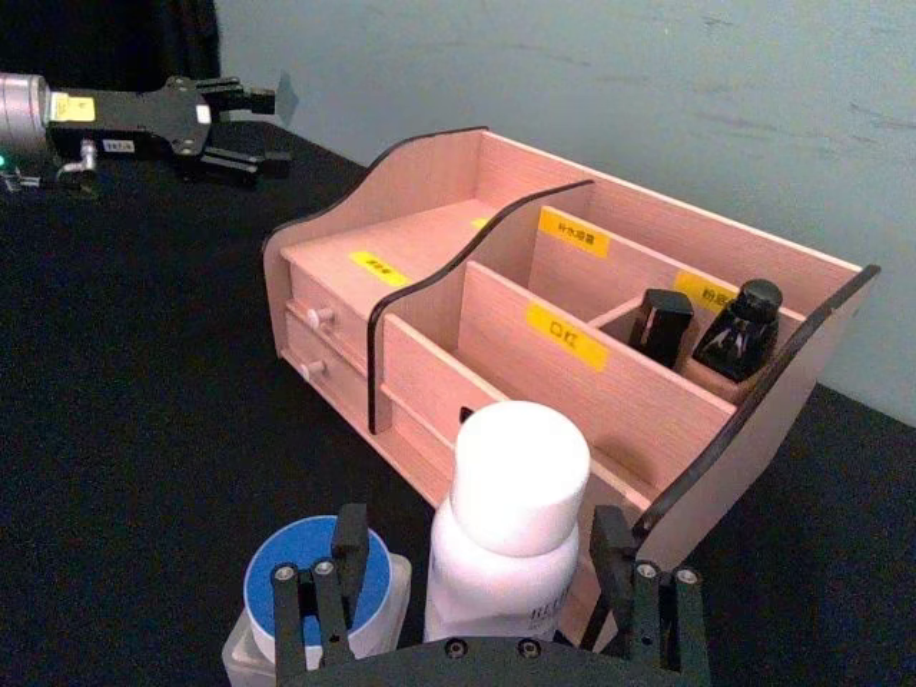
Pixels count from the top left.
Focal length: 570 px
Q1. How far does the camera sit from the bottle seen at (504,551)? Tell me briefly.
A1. Looking through the camera, the bottle seen at (504,551) is about 15.6 cm away.

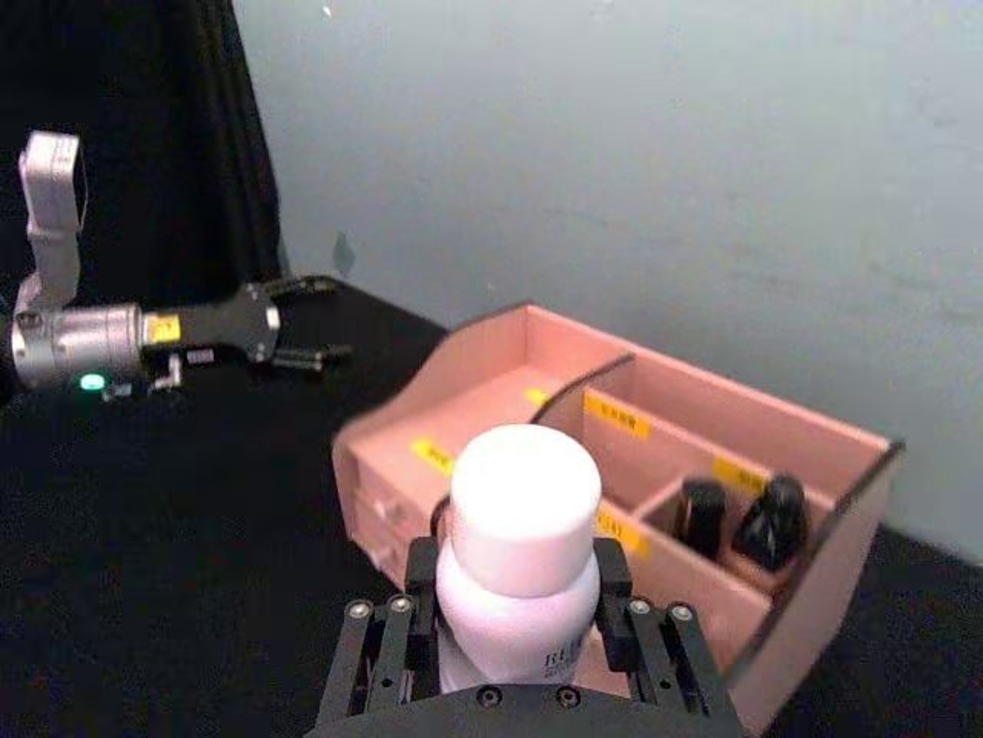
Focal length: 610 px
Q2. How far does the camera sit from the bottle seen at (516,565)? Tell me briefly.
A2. Looking through the camera, the bottle seen at (516,565) is about 12.2 cm away.

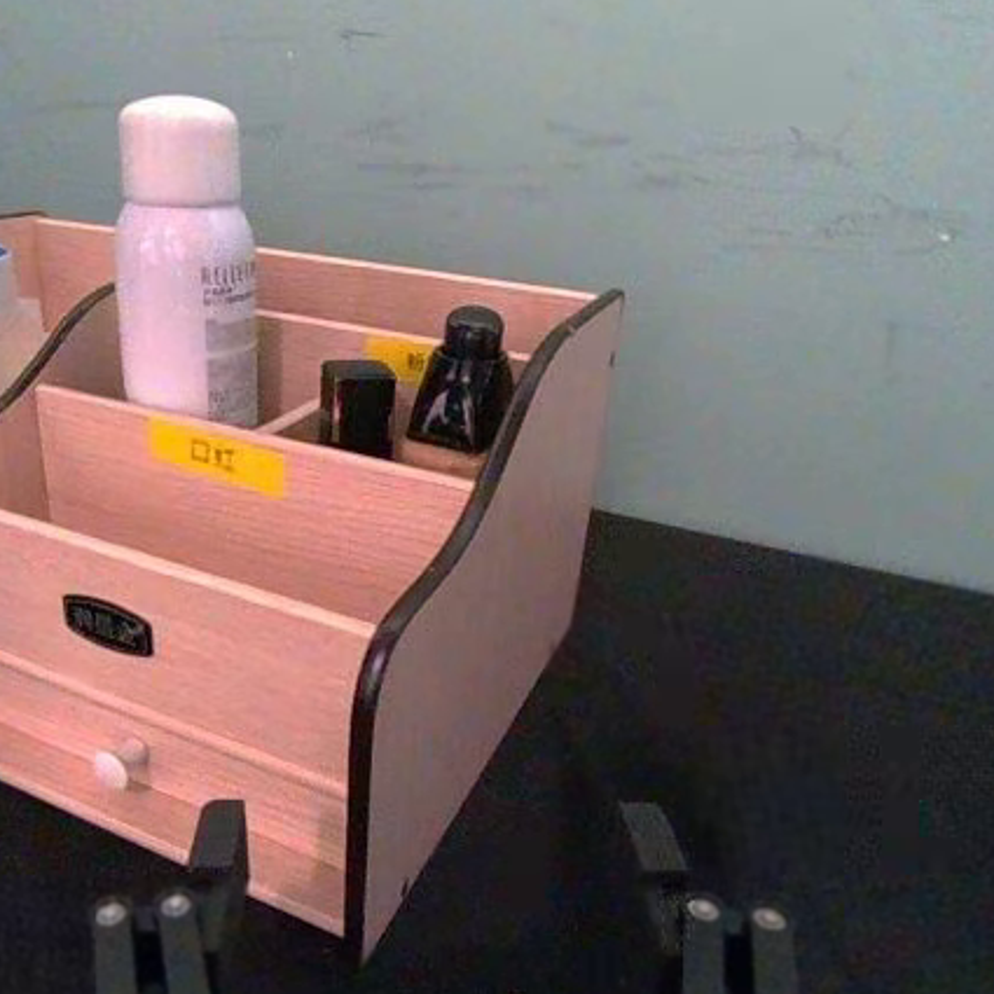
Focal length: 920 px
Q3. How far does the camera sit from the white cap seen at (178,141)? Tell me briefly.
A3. Looking through the camera, the white cap seen at (178,141) is about 26.3 cm away.

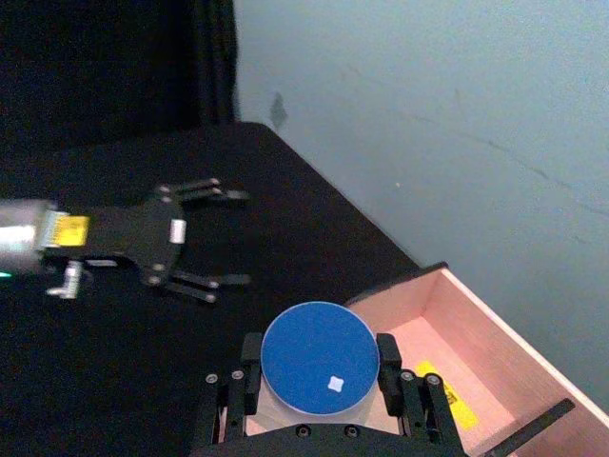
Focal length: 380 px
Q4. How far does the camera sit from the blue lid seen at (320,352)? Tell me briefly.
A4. Looking through the camera, the blue lid seen at (320,352) is about 15.0 cm away.

